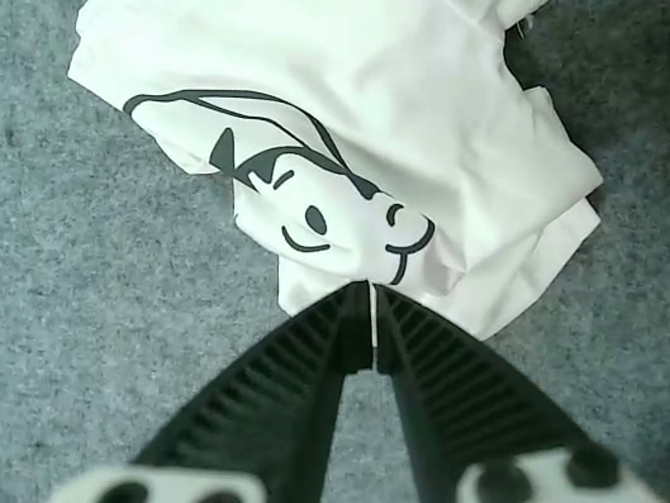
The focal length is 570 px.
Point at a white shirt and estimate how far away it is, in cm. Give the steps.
Location: (302, 46)
Endpoints: (132, 116), (555, 116)
Size in the image = 555 - 132 = 423 px
True size ≈ 15.2 cm
Distance = focal length · true size / size in the image = 570 · 15.2 / 423 = 20.5 cm
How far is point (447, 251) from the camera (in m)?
0.195
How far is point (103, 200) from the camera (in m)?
0.275
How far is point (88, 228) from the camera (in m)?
0.278
